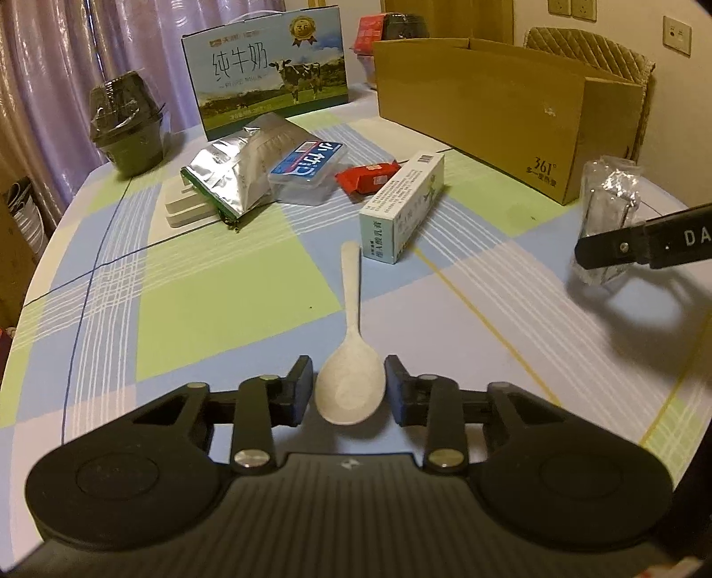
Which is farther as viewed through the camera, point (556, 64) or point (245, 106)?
point (245, 106)

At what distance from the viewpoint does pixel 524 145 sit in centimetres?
27.8

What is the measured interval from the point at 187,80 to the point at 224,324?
143.4 cm

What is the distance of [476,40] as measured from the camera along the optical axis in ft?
1.446

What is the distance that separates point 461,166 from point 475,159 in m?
0.028

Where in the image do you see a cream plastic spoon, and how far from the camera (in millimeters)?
(350, 383), 144 millimeters

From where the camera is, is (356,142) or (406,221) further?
(356,142)

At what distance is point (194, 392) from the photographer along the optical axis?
0.088 m

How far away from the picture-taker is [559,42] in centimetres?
60.5

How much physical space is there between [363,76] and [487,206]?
2.009ft

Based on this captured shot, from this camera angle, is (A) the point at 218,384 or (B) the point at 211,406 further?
(A) the point at 218,384

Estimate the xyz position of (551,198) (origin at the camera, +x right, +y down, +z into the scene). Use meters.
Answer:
(0.201, -0.084, 0.281)

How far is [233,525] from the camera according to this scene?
0.041 m

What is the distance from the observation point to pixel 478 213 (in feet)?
0.896

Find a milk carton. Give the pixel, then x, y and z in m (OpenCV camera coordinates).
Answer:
(267, 67), at (-0.140, -0.364, 0.463)

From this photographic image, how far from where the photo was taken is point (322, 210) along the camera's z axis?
302mm

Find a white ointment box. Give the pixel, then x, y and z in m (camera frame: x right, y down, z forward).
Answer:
(404,209), at (0.037, -0.050, 0.223)

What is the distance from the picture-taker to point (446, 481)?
53 millimetres

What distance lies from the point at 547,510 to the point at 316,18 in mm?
637

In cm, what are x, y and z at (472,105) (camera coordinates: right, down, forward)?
(13.5, -19.7, 31.3)
